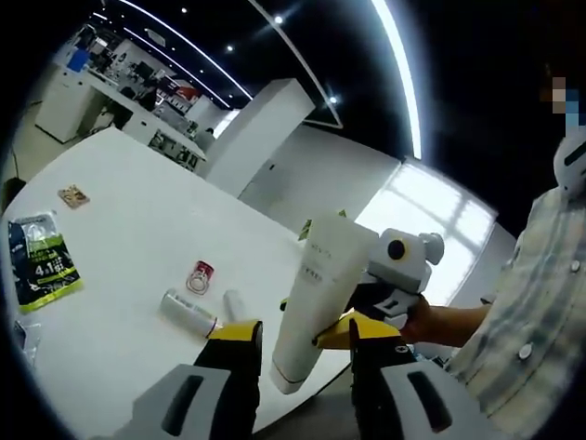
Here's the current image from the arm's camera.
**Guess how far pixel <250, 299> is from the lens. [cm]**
~40.2 centimeters

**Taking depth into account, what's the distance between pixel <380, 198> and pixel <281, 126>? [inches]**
~72.9 inches

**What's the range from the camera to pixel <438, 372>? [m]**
~0.037 meters

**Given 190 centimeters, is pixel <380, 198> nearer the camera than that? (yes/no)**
no

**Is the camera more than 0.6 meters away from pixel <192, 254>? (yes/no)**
no

